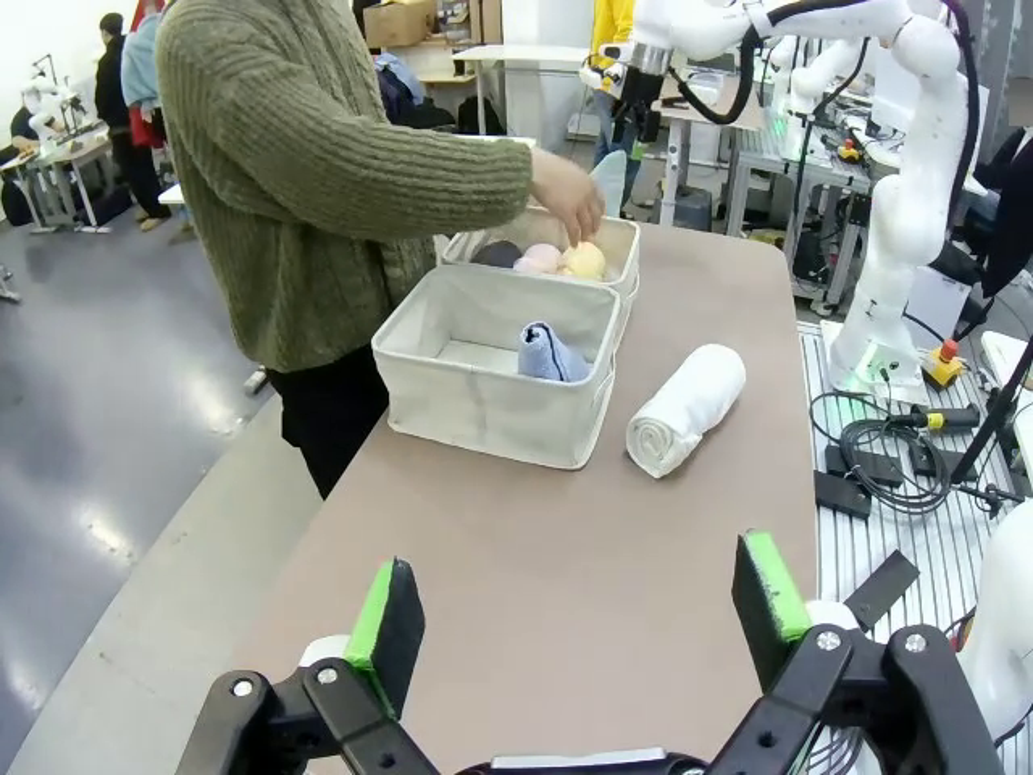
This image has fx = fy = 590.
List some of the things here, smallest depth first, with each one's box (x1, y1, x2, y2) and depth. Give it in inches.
1. rolled blue cloth: [518, 323, 591, 383]; 25.3 in
2. rolled white towel: [626, 344, 746, 480]; 28.1 in
3. white fabric storage bin: [373, 266, 620, 470]; 35.1 in
4. dark gray rolled sock: [471, 241, 523, 268]; 38.2 in
5. white fabric storage bin: [441, 207, 641, 344]; 38.3 in

